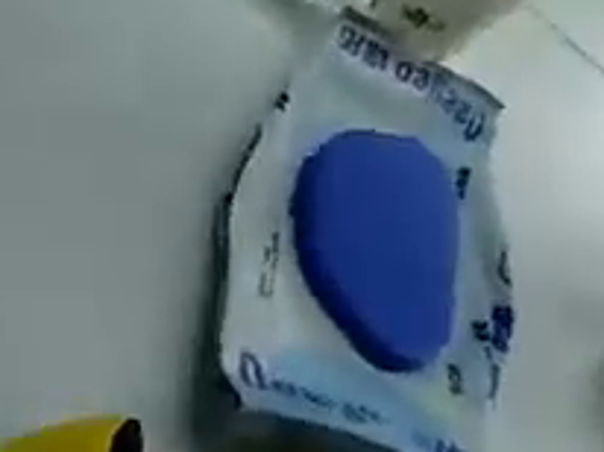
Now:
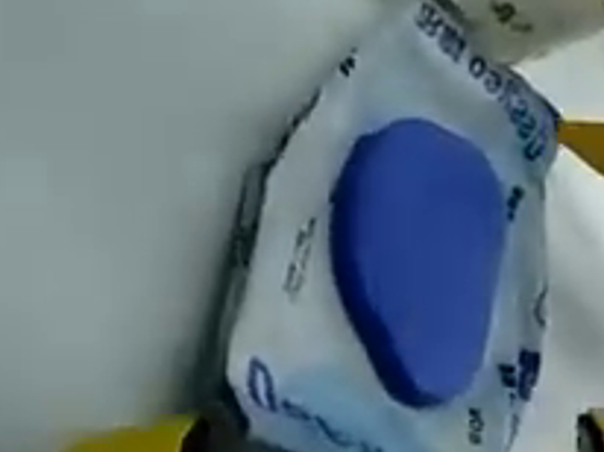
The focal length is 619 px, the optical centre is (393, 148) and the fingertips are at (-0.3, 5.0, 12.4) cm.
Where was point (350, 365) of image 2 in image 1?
[329, 343]
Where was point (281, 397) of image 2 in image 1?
[270, 377]
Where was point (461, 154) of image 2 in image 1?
[403, 150]
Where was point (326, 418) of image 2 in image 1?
[312, 389]
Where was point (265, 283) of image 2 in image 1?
[241, 292]
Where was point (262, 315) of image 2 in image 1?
[243, 317]
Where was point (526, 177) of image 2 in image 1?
[470, 157]
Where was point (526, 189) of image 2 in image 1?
[472, 167]
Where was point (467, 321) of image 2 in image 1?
[434, 290]
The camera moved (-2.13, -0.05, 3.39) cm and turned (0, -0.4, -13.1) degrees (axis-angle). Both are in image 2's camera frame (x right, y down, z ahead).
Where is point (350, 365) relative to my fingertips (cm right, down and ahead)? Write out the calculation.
Same point in image 1: (329, 343)
Lens distortion: small
Corrected for the turn = (329, 343) rotated by (0, 0.4, 13.1) degrees = (291, 324)
Disparity in x = 291 - 350 = -59 px
Pixels from centre = 291 - 393 = -102 px
Depth = (focal length × move right - pixels from centre × move ahead) / disparity = (619 × (-2.13) - (-102) × 3.39) / (-59) = (-1318.47 - (-345.78)) / (-59) = -972.69 / (-59) = 16.5 cm
Right of the camera ≈ -1.2 cm
Down from the camera ≈ 6.0 cm
From the fingertips = (right, down, depth) - fingertips = (-1.2, 6.0, 16.5) - (-0.3, 5.0, 12.4) = (-0.9, 1.0, 4.1) cm
Between the fingers? no
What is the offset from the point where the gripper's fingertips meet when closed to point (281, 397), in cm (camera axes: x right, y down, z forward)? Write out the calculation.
Same point in image 1: (270, 377)
Lens distortion: too large to triangulate
Estimated depth ≈ 12.6 cm
Right of the camera ≈ -2.4 cm
Down from the camera ≈ 5.4 cm
From the fingertips = (right, down, depth) - fingertips = (-2.4, 5.4, 12.6) - (-0.3, 5.0, 12.4) = (-2.1, 0.4, 0.2) cm
Between the fingers? maybe
